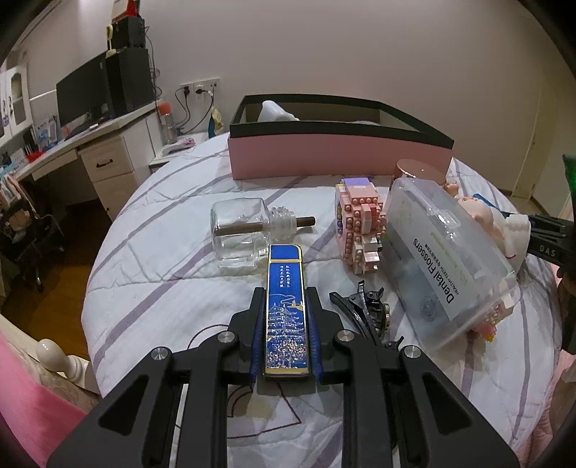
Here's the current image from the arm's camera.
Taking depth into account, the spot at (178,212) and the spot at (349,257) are six inches apart.
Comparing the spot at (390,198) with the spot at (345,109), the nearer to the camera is the spot at (390,198).
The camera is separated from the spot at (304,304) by four inches.
